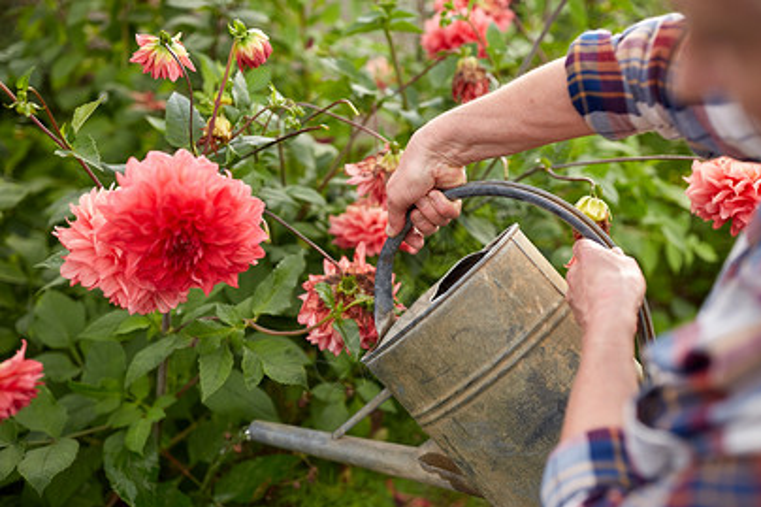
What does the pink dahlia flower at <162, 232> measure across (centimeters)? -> 18.6 cm.
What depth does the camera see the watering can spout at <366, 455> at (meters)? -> 1.194 m.
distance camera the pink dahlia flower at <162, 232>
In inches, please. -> 41.0 in.
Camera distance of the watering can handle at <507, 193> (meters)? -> 1.051 m.
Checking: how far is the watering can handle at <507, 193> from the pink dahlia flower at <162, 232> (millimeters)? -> 311 mm.
